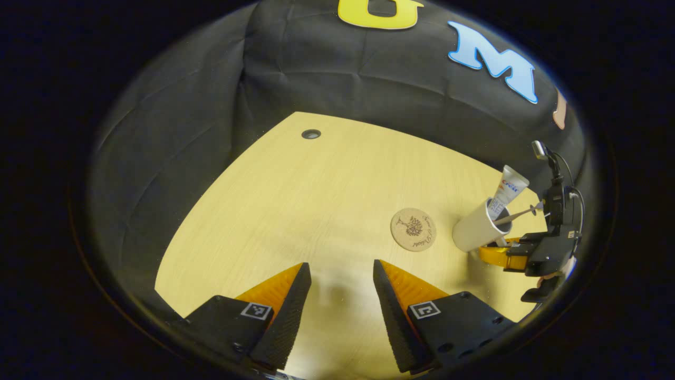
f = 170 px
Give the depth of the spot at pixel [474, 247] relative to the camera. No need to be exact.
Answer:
About 21 centimeters
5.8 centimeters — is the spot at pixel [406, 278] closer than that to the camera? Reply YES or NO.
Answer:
NO
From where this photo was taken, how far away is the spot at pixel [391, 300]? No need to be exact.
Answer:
About 8 centimeters
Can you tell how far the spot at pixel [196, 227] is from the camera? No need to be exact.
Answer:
About 22 centimeters
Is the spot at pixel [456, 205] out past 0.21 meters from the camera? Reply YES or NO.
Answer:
YES
